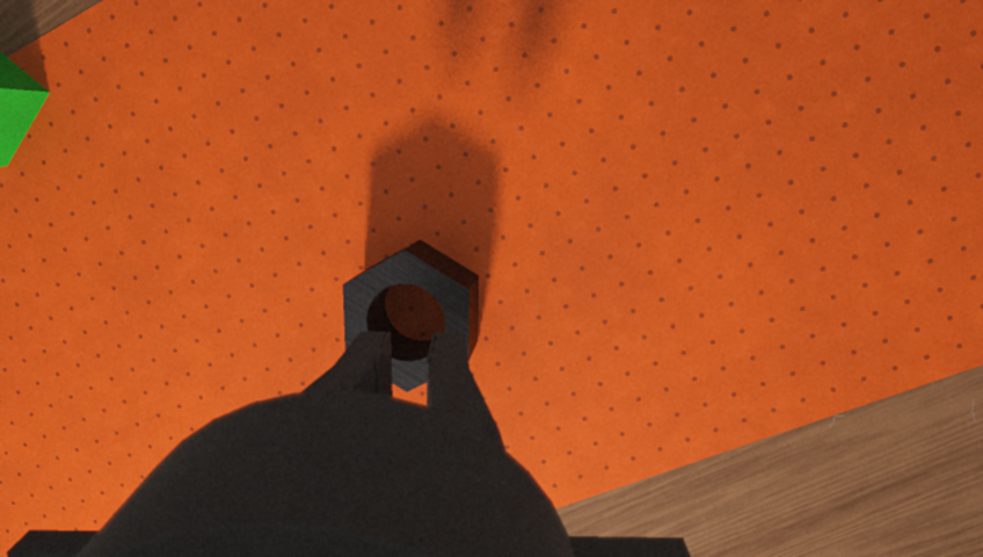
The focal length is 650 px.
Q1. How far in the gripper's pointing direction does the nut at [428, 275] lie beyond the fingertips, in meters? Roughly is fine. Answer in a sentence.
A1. Only counting the approach direction, the nut at [428, 275] is forward of the fingertip plane by 0.03m.

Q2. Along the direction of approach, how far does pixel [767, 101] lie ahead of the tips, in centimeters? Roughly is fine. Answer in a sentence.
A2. Only counting the approach direction, pixel [767, 101] is forward of the fingertip plane by 4cm.

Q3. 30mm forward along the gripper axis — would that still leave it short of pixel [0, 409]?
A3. Yes

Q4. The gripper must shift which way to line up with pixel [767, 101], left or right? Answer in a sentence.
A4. The lateral correction needed for pixel [767, 101] is to the right.

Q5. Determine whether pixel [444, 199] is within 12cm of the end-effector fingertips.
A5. Yes

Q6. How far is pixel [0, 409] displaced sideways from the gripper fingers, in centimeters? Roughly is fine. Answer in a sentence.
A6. Relative to the jaws, the side-to-side position of pixel [0, 409] is 16cm left.

